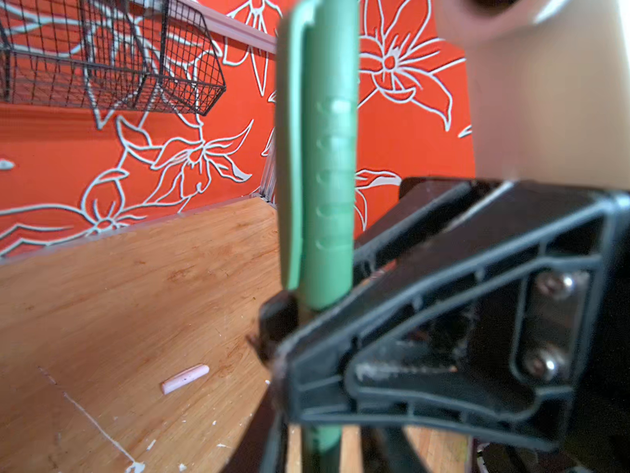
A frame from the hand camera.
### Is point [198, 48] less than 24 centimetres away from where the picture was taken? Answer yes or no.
No.

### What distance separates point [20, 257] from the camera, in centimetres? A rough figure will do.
It's roughly 43 centimetres from the lens.

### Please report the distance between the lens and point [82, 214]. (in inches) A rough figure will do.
Looks like 20 inches.

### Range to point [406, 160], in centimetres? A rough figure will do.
About 65 centimetres from the camera.

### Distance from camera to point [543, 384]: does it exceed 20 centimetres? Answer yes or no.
No.

